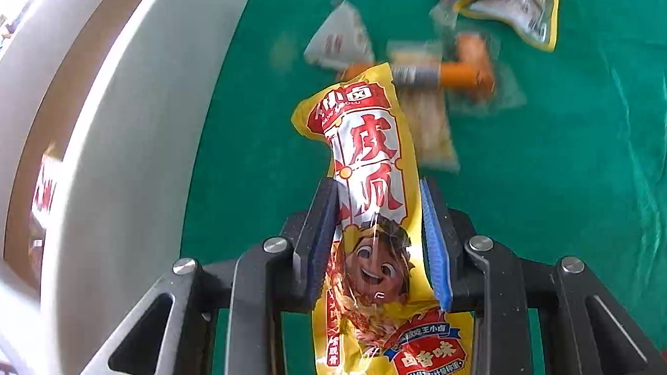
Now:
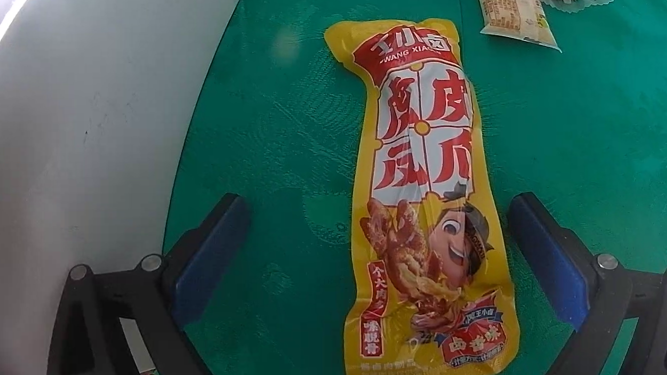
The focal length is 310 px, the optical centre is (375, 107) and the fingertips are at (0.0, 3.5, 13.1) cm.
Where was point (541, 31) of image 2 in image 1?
[442, 156]
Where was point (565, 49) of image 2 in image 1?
[468, 165]
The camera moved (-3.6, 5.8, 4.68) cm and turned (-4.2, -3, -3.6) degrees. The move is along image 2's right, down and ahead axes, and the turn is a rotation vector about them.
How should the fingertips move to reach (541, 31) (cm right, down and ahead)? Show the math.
Match in image 1: (442, 156)
Lens distortion: too large to triangulate
Depth ≈ 14.1 cm
Right of the camera ≈ 8.6 cm
Down from the camera ≈ -4.0 cm
Offset = (right, down, depth) - fingertips = (8.6, -4.0, 14.1) - (0.0, 3.5, 13.1) = (8.6, -7.5, 1.0) cm
Would the fingertips close on that exact spot? no
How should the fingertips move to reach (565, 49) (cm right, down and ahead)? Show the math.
Match in image 1: (468, 165)
Lens distortion: too large to triangulate
Depth ≈ 14.9 cm
Right of the camera ≈ 10.7 cm
Down from the camera ≈ -3.3 cm
Offset = (right, down, depth) - fingertips = (10.7, -3.3, 14.9) - (0.0, 3.5, 13.1) = (10.7, -6.8, 1.8) cm
Would the fingertips close on that exact spot? no
